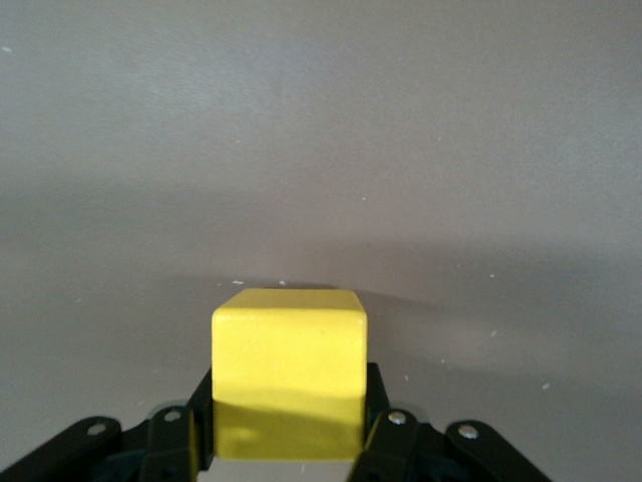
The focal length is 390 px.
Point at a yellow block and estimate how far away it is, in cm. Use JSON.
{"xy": [291, 358], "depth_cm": 12.7}
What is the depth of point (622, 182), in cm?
16.0
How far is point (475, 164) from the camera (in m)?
0.165
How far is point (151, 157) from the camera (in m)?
0.178
